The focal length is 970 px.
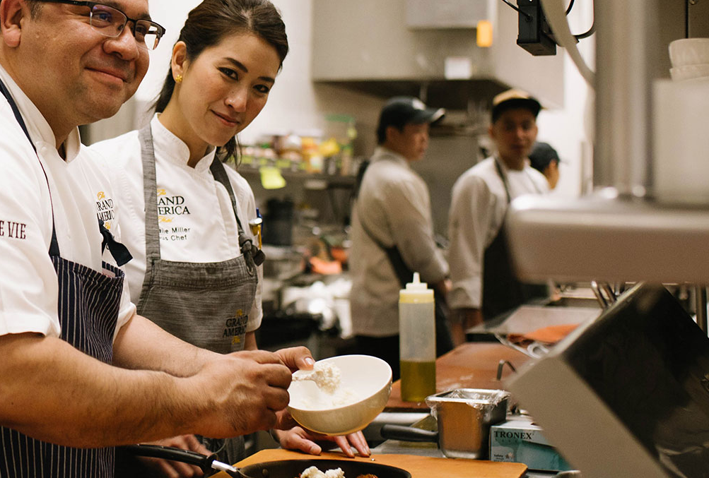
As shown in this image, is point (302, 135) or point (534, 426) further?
point (302, 135)

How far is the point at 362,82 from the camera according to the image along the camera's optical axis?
7.06m

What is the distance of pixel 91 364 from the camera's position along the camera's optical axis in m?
1.28

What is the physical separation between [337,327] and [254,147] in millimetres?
1094

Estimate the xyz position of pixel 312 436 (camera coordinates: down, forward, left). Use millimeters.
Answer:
(375, 1869, 82)

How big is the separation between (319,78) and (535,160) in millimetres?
1613

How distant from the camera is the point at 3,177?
127cm

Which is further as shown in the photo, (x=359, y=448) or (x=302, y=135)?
(x=302, y=135)

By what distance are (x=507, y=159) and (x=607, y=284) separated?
9.42 ft

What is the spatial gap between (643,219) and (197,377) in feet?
3.03

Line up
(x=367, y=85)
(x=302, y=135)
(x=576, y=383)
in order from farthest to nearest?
(x=367, y=85) → (x=302, y=135) → (x=576, y=383)

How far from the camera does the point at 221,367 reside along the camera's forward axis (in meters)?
1.49

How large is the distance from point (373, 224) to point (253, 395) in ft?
10.1

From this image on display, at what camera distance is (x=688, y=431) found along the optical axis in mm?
1088

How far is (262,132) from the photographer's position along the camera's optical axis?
6174mm

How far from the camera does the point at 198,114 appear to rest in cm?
218

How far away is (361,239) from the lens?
4614 millimetres

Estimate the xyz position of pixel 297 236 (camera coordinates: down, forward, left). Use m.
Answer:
(-0.02, 6.25, 0.37)

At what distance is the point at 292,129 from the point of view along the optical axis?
21.6 ft

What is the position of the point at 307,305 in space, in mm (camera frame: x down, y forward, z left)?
(361, 5329, 256)

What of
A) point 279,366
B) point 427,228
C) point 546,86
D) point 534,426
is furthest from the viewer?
point 546,86

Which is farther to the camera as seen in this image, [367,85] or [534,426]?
[367,85]

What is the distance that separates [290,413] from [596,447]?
96 centimetres
